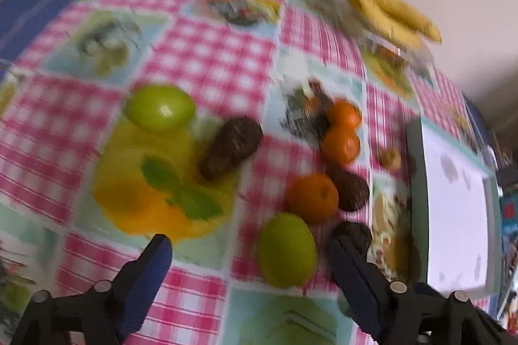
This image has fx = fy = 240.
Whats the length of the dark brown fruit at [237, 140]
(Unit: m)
0.052
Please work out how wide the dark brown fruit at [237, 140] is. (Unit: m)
0.027
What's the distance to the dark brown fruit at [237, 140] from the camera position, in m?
0.169
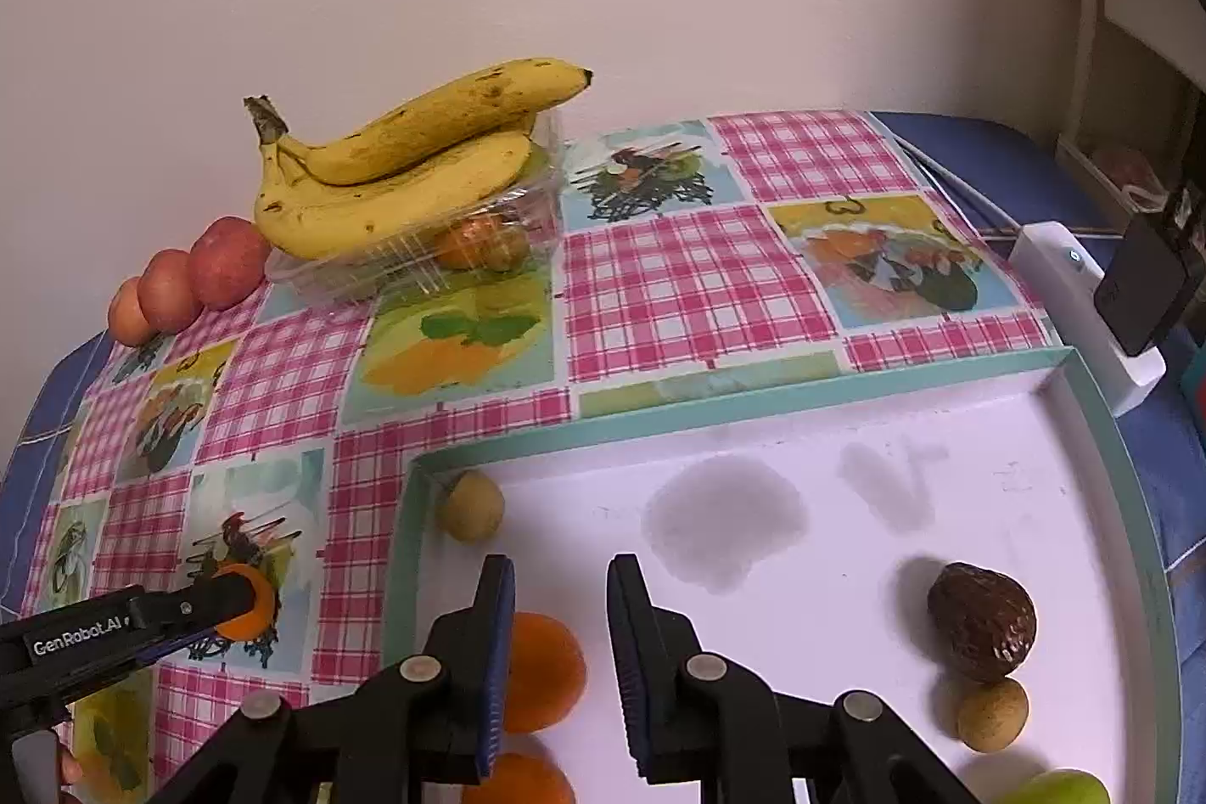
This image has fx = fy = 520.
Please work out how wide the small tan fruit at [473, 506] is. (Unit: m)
0.024
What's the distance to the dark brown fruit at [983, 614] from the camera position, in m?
0.113
